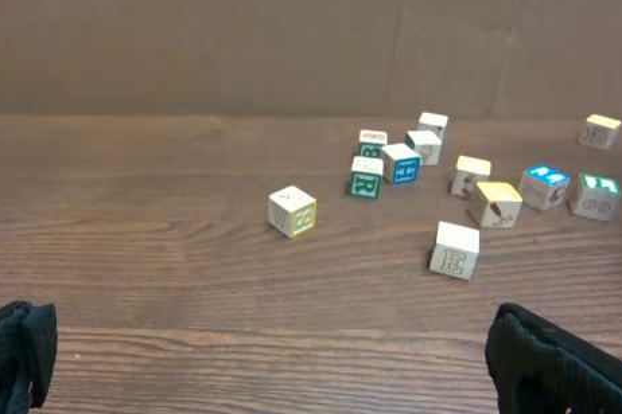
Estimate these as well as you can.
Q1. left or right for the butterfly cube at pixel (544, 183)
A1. right

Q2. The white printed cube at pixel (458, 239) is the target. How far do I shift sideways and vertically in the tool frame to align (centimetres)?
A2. right 15.8 centimetres; down 12.2 centimetres

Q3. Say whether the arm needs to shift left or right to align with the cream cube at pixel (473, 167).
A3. right

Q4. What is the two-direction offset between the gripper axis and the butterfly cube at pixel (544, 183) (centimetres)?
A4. right 27.3 centimetres; down 11.6 centimetres

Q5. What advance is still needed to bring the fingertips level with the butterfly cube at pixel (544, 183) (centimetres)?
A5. 29.3 centimetres

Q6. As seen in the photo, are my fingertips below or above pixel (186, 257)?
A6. below

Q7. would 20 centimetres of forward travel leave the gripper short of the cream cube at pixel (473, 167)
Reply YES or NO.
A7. YES

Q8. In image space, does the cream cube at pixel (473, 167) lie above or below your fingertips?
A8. above

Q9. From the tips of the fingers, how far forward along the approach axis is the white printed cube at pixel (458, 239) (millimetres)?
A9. 209 millimetres

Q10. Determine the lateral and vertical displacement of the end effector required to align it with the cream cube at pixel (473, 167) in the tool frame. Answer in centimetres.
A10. right 21.7 centimetres; down 11.2 centimetres

